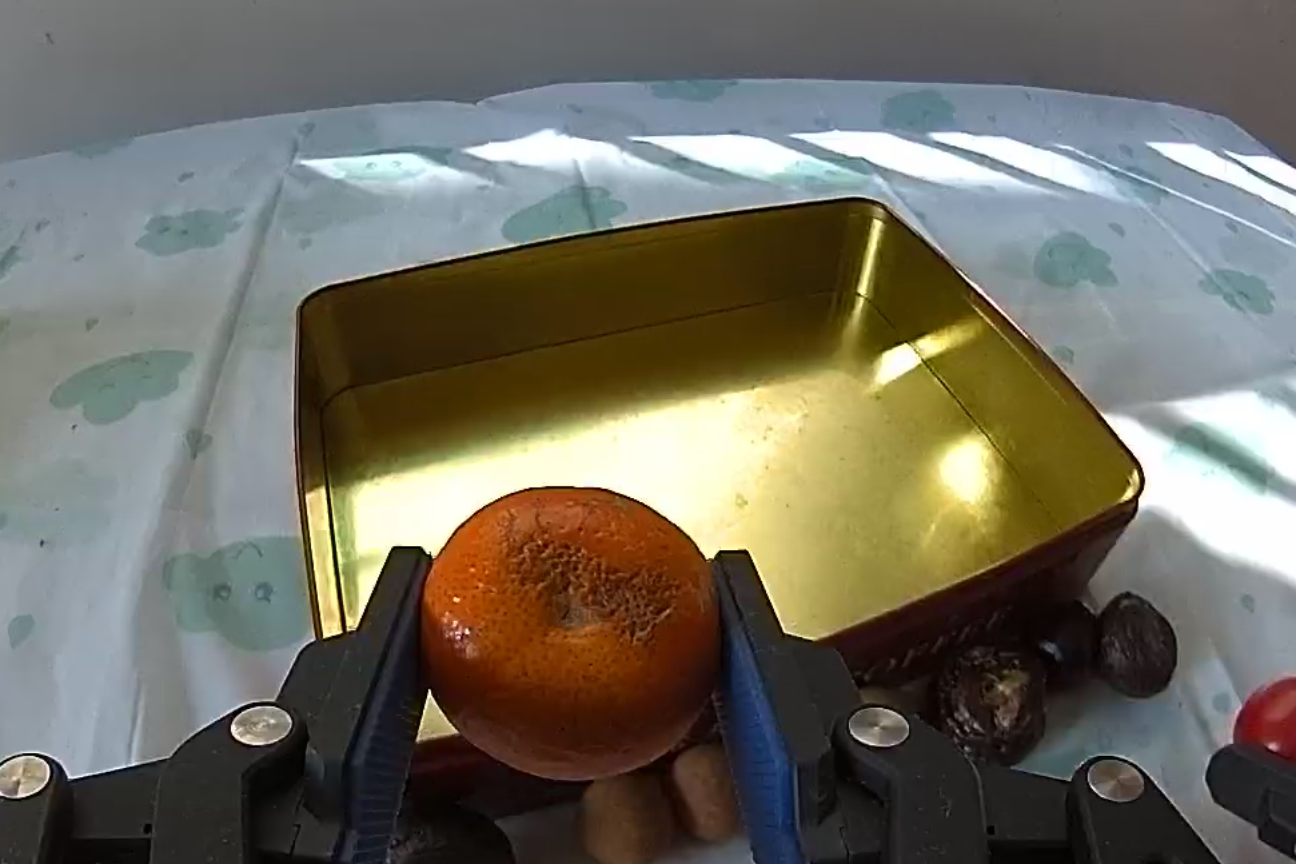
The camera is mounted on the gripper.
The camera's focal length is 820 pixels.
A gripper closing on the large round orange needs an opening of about 37 mm.
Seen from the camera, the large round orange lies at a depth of 95 mm.
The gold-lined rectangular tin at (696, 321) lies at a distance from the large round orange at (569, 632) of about 253 mm.
